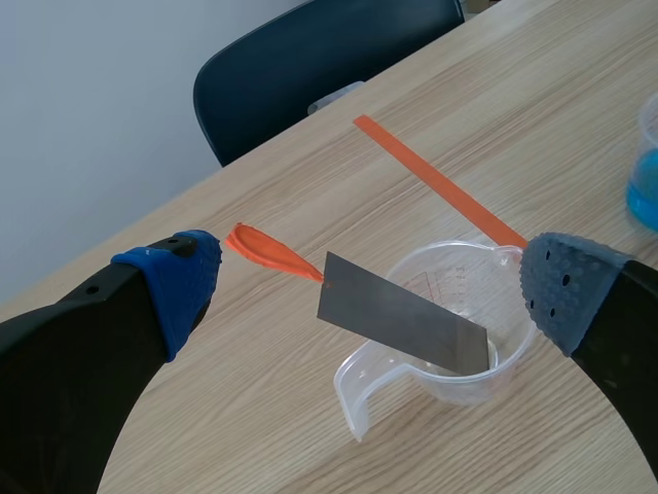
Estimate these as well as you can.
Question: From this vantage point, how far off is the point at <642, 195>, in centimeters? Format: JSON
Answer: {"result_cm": 30.5}

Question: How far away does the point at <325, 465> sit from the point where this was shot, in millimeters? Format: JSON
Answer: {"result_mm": 289}

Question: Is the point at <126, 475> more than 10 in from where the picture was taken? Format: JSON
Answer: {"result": true}

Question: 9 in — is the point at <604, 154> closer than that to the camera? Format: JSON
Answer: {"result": false}

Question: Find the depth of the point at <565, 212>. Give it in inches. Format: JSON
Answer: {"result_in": 13.9}

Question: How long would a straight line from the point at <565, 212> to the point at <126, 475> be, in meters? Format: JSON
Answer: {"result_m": 0.435}

